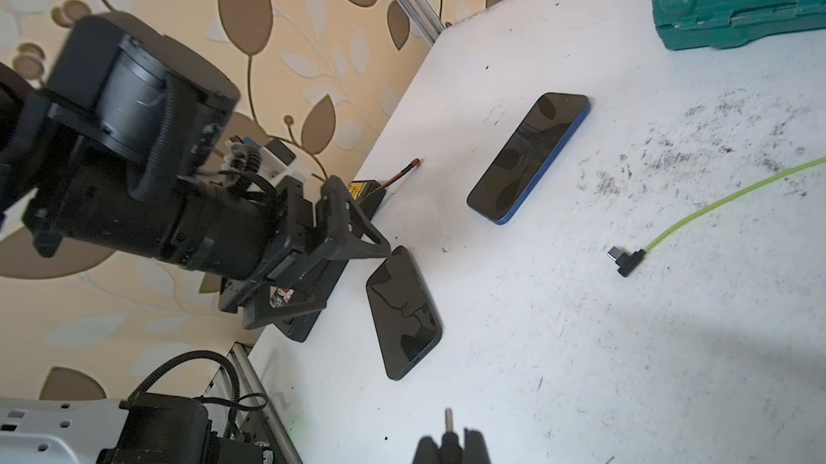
From end to end, how long is the blue-edged phone (mm)? Return JSON.
=> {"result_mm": 145}
Which of the blue-edged phone or the small black plug at (626, 261) is the shorter distance from the camera? Return JSON.
=> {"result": "small black plug"}
